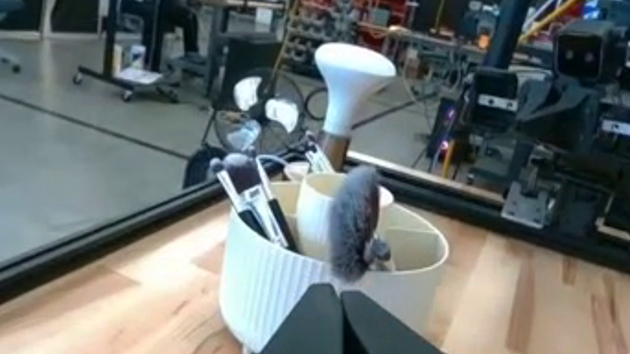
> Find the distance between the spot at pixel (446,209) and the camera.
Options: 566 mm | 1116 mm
566 mm
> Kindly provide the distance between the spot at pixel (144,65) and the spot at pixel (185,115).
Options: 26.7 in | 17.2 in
26.7 in
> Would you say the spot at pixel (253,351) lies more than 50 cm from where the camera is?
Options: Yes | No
No
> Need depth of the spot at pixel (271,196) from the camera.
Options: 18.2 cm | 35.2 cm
35.2 cm
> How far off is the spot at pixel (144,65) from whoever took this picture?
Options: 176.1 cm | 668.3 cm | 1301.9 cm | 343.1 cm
343.1 cm
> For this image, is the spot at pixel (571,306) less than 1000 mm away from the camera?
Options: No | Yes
Yes
